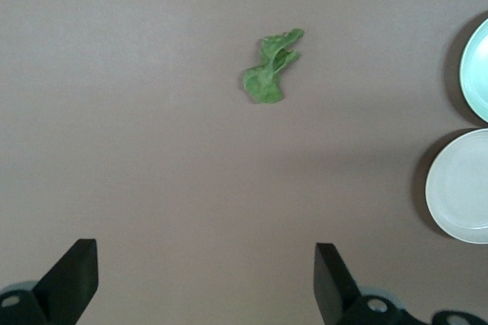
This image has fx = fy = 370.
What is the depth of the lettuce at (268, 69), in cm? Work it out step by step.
Physical span ≈ 11.4 cm
Edges: (257, 101), (283, 33)
Span in the image = √((283 - 257)² + (101 - 33)²) = 73 px
Depth = focal length × physical span / span in the image = 370 × 11.4 / 73 = 57.8 cm
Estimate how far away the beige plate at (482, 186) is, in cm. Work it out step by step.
Physical span ≈ 19.5 cm
Edges: (477, 130), (477, 243)
Span in the image = 243 - 130 = 113 px
Depth = focal length × physical span / span in the image = 370 × 19.5 / 113 = 63.8 cm
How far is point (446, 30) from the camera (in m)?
0.590
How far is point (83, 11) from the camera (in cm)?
60.2
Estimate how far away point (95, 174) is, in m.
0.644
